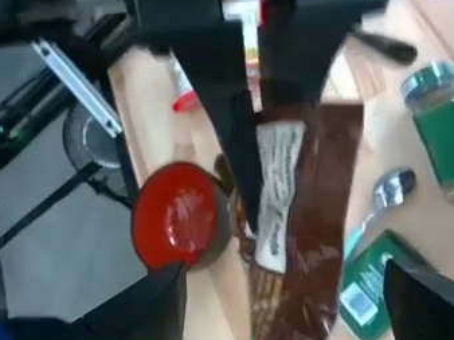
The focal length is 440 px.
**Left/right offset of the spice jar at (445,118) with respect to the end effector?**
13.6 cm to the right.

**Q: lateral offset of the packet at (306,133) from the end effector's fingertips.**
0.5 cm to the right.

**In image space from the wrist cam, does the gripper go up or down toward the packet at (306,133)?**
Up.

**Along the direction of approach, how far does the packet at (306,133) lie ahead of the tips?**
3.1 cm.

